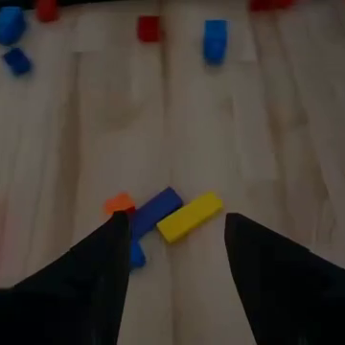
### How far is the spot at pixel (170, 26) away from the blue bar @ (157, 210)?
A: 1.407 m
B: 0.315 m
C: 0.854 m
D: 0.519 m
B

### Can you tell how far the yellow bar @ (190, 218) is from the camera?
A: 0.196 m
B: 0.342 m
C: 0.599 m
B

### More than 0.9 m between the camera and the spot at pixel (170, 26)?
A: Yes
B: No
B

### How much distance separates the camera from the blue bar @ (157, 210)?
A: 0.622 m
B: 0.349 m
B

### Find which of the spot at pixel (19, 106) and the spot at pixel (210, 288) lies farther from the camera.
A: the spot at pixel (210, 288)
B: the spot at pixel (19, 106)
B

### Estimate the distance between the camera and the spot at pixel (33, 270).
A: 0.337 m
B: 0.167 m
A

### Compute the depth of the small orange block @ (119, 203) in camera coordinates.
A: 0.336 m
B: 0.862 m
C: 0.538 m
A

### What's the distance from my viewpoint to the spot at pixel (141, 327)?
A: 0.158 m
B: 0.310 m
B

